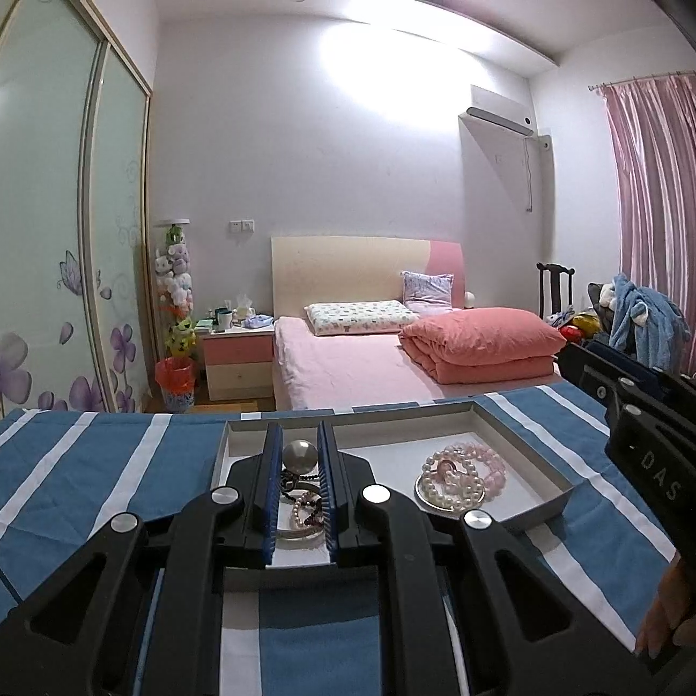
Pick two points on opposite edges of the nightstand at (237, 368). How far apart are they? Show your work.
True size: about 45.7 cm
Endpoints: (235, 327), (240, 398)
Apparent size = sqrt((240 - 235)^2 + (398 - 327)^2) = 71 px
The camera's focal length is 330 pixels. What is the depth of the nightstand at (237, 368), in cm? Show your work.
Distance from the camera = focal length * true size / apparent size = 330 * 45.7 / 71 = 212.4 cm
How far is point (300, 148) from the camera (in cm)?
201.5
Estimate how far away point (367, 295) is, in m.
2.269
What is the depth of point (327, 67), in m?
1.829
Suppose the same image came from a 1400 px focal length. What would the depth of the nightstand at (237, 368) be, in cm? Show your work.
Distance from the camera = focal length * true size / apparent size = 1400 * 45.7 / 71 = 901.1 cm
